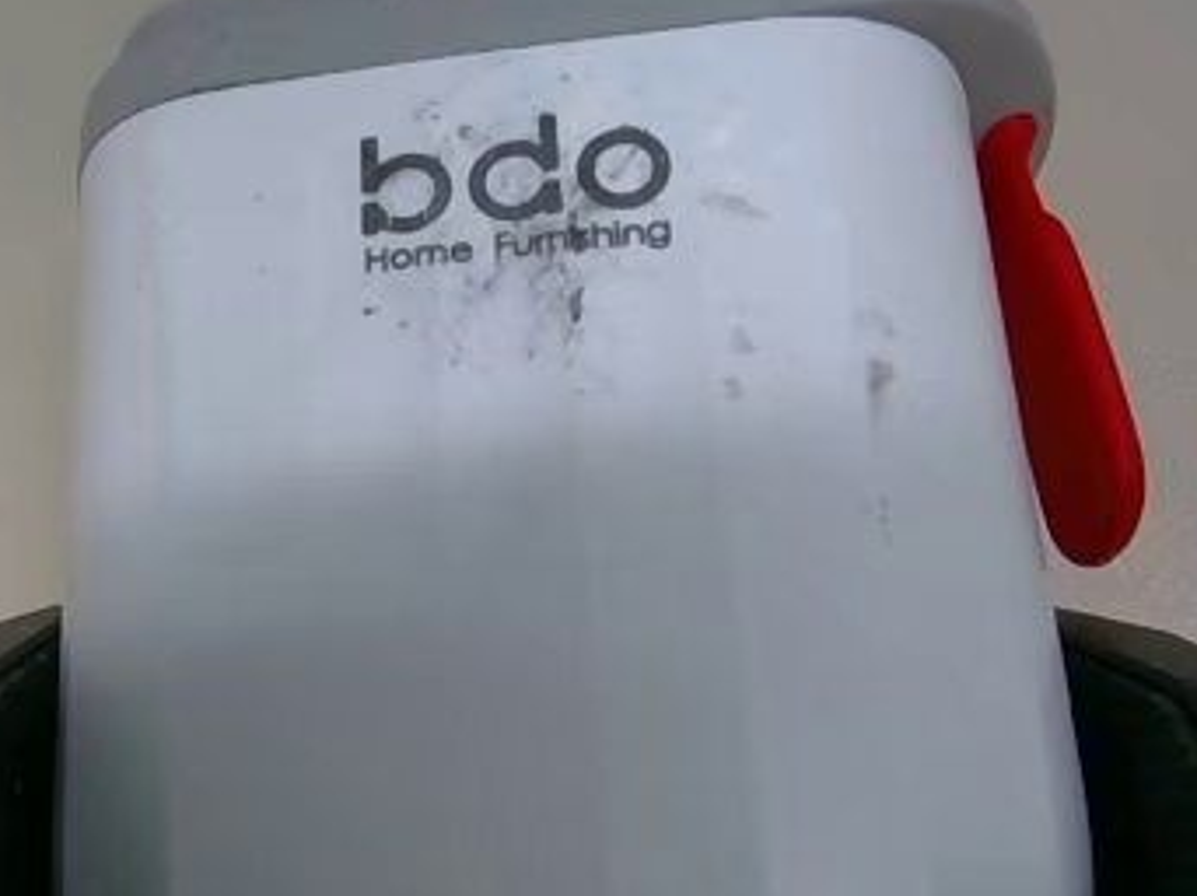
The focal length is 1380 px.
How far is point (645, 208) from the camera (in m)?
0.083
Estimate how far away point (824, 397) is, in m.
0.079
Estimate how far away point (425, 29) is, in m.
0.090
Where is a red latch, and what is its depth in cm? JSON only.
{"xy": [1083, 432], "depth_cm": 9.4}
